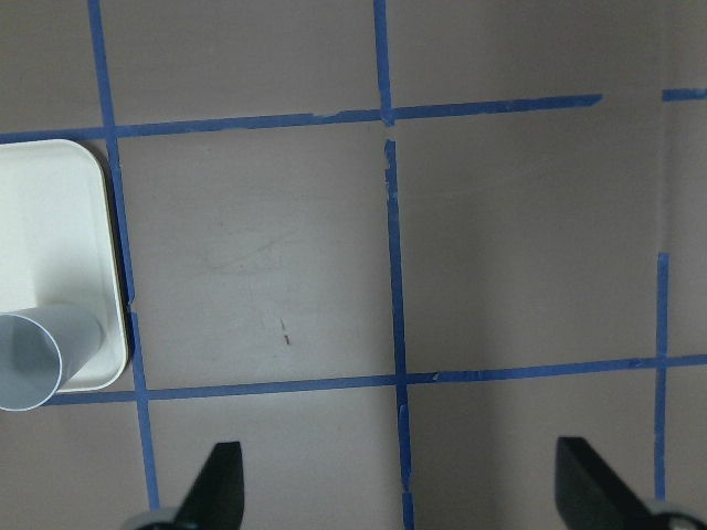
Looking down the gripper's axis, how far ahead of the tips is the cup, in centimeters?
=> 27.5 centimetres
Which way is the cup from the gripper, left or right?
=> left
